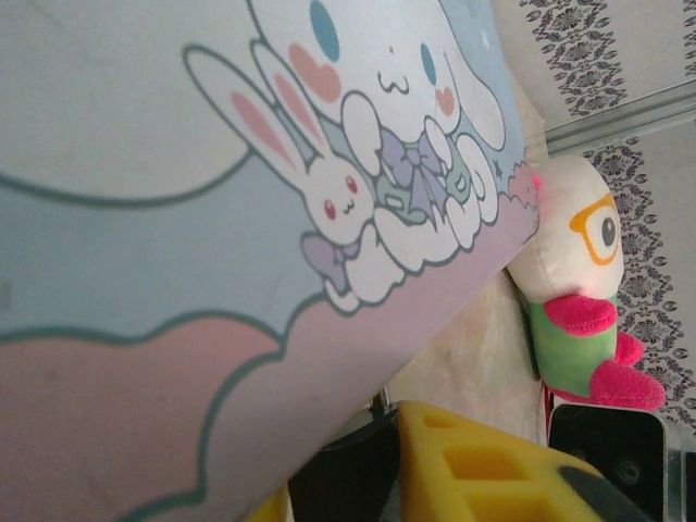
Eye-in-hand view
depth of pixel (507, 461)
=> about 0.070 m
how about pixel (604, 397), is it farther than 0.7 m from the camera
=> no
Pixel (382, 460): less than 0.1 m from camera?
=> yes
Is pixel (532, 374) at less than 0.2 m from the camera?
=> no
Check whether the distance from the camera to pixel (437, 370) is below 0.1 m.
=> no
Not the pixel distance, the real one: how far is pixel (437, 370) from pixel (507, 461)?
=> about 0.157 m
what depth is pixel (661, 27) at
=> about 0.473 m
